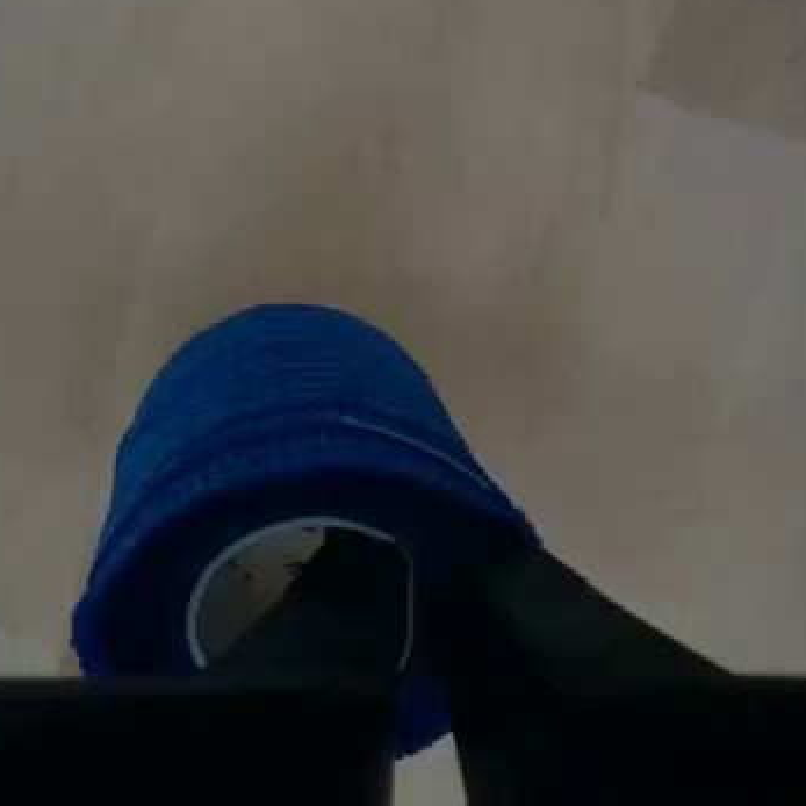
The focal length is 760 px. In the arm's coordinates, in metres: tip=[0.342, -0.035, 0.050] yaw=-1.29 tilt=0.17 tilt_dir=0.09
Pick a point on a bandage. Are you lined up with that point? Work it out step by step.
Bandage: at (282, 493)
Going straight down, the gripper lands at: (385, 440)
Offset right in the picture ≈ -0.018 m
Offset up in the picture ≈ 0.014 m (measured in the arm's xy plane; from this camera angle, the point appears below the landing spot)
Picture right, in the arm's axes = (cos(yaw), sin(yaw)) = (cos(-1.29), sin(-1.29)) = (0.277, -0.961)
Picture up, in the arm's axes = (-sin(yaw), cos(yaw)) = (0.961, 0.277)
Move = offset right × picture right + offset up × picture up = -0.018 × (0.277, -0.961) + 0.014 × (0.961, 0.277) = (0.008, 0.021) m
Goal = tip + move = (0.342, -0.035) + (0.008, 0.021) = (0.350, -0.014) m
Distance to move = √(0.008² + 0.021²) = 0.022 m
Lined up (within 0.02 m)? 0.022 ≥ 0.02, so no
